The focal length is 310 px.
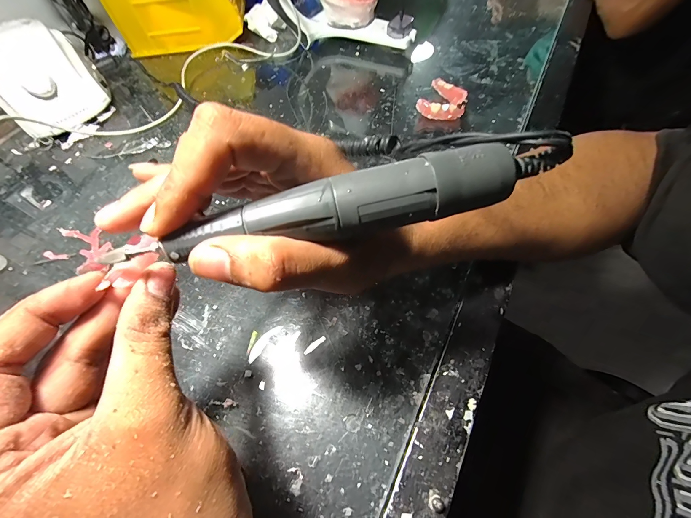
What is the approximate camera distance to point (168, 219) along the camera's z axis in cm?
11.5

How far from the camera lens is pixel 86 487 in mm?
101

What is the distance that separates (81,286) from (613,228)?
32.1cm

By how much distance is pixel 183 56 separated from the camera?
0.47 metres

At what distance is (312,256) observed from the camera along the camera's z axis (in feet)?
0.40

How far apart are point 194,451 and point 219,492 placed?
0.02 m

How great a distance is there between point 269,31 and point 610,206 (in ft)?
1.58

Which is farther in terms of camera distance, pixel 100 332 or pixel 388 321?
pixel 388 321

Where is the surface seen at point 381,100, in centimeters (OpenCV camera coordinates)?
(4.4, -19.3, 37.8)

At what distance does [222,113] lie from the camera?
106 mm

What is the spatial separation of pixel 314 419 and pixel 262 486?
0.157 ft

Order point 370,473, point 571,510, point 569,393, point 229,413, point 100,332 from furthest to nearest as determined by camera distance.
point 569,393, point 571,510, point 229,413, point 370,473, point 100,332

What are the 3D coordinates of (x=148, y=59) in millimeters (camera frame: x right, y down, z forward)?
(-290, -294, 457)

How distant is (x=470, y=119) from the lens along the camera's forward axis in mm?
351

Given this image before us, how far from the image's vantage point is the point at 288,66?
0.44 m

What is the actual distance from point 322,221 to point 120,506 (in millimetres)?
117

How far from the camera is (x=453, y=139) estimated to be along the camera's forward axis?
0.15m

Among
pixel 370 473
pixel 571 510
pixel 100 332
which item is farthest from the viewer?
pixel 571 510

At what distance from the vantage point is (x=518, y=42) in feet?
1.38

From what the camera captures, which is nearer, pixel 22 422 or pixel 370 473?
pixel 22 422

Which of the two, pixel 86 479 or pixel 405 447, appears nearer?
pixel 86 479

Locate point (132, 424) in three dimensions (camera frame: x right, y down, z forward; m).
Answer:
(-0.075, 0.058, 0.109)

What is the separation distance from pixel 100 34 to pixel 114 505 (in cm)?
59.2
